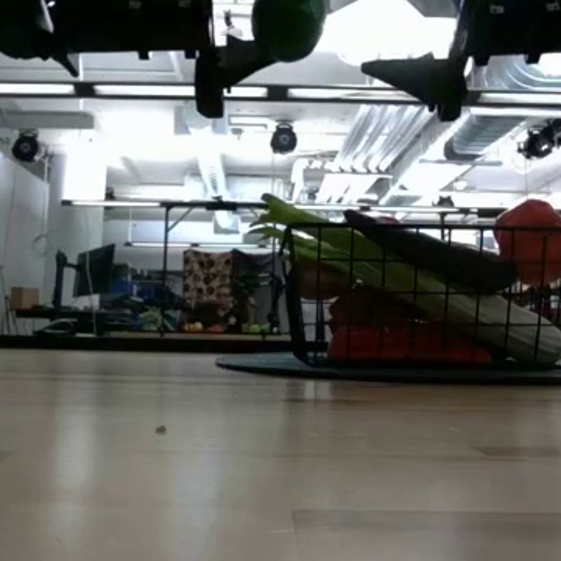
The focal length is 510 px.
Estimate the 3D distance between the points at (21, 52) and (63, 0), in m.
0.063
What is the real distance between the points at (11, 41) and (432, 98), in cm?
38.1
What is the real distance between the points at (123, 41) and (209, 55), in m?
0.083
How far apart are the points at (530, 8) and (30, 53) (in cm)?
42.8
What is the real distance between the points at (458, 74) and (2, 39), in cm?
41.3
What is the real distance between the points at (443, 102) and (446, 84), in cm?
2.1
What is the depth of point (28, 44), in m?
0.447
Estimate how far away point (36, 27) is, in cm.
43.1
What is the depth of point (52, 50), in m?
0.442
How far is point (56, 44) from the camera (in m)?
0.437
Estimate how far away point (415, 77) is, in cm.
47.7
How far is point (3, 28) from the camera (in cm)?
42.0
